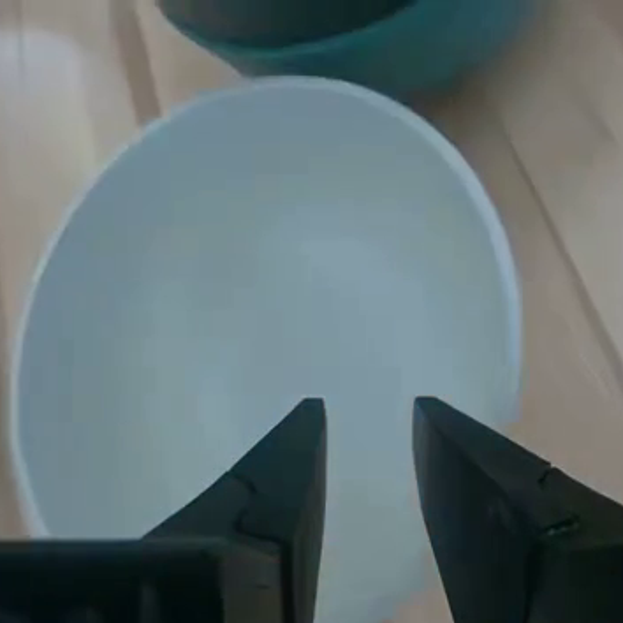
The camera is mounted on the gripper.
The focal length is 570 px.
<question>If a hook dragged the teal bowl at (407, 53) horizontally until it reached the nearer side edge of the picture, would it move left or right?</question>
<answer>right</answer>
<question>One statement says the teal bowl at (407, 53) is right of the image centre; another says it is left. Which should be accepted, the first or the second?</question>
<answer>the first</answer>
